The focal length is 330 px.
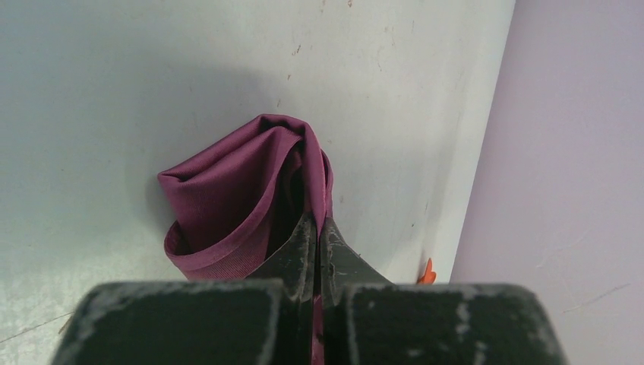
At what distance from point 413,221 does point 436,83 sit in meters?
0.173

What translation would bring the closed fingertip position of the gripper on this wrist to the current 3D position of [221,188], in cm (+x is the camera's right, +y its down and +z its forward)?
(-4.3, -1.6, -0.7)

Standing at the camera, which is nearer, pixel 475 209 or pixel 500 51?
pixel 500 51

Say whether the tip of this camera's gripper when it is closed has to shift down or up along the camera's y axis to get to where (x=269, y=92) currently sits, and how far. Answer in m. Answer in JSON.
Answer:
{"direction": "up", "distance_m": 0.064}

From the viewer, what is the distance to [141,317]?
1.25 inches

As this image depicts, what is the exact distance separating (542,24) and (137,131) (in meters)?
0.780

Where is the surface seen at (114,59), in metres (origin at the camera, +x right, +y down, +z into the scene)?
(-0.069, -0.041, 0.107)

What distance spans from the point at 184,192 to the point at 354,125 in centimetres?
14.5

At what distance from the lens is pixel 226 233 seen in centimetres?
15.1

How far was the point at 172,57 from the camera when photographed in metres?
0.122

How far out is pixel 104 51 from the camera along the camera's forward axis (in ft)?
0.341

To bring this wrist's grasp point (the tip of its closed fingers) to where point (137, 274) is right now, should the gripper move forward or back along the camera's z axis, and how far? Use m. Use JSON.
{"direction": "back", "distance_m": 0.018}

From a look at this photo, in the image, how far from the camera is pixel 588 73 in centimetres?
60.9

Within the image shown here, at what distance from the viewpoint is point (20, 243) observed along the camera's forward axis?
0.098 meters

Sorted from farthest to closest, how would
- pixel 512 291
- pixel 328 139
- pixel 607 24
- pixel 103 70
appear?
1. pixel 607 24
2. pixel 328 139
3. pixel 103 70
4. pixel 512 291

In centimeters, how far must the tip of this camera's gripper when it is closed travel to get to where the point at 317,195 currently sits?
1.5

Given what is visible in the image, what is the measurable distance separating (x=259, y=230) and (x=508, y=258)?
75.8 centimetres

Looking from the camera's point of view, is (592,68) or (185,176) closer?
(185,176)

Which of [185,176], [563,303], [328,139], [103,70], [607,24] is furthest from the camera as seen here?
[563,303]

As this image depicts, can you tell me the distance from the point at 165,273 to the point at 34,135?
0.240 ft

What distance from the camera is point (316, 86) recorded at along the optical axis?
0.196 metres

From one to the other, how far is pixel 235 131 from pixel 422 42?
23.5 cm

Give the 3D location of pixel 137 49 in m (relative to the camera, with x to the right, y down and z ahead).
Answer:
(-0.064, -0.047, 0.112)

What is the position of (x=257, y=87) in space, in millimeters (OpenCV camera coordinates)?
(-32, -47, 159)

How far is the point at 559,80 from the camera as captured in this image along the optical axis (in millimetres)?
635

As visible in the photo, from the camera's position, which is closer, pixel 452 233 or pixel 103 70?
pixel 103 70

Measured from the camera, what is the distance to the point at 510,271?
0.737 metres
